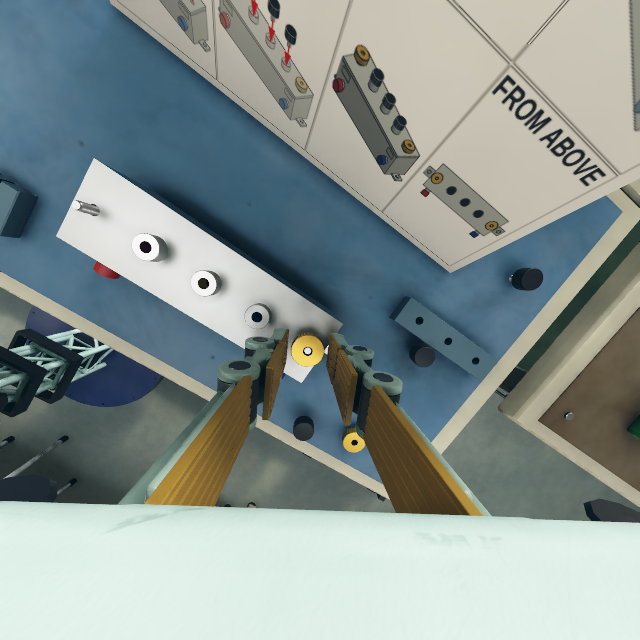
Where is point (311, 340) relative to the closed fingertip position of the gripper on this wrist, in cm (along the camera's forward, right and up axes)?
(1.2, 0.2, 1.2)

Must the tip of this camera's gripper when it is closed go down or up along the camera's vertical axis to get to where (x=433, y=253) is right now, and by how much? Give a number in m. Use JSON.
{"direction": "up", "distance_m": 0.106}

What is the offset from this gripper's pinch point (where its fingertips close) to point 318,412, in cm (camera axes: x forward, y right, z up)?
(11.4, 0.8, -9.1)

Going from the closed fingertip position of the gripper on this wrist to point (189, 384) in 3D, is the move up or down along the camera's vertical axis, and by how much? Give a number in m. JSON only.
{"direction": "down", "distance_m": 0.050}

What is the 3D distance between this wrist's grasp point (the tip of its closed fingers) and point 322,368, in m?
0.108

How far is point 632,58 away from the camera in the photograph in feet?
0.388

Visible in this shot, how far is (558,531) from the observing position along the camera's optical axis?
0.094 feet

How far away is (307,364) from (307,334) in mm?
27

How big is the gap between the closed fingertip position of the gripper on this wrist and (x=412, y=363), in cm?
17.0

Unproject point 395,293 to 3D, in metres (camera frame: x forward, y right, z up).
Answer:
(0.286, 0.091, 0.032)

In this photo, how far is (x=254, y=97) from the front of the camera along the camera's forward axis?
22.2 cm

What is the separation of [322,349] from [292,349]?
2.7cm

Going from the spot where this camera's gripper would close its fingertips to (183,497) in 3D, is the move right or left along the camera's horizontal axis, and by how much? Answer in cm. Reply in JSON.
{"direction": "left", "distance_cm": 2.4}

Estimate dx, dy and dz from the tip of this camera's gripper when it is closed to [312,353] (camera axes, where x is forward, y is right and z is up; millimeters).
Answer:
(15, 3, 0)

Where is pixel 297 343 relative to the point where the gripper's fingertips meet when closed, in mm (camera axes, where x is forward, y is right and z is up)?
(12, -10, 10)

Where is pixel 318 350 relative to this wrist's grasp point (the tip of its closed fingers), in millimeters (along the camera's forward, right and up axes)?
(14, 9, 3)

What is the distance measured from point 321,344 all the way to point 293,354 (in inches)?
1.05

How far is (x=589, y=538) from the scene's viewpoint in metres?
0.028

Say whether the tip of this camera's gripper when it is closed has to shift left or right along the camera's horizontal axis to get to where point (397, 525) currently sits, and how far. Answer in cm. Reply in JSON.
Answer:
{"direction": "right", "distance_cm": 1.9}

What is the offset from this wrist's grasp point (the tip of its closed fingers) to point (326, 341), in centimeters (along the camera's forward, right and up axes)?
(3.0, 1.6, 1.0)
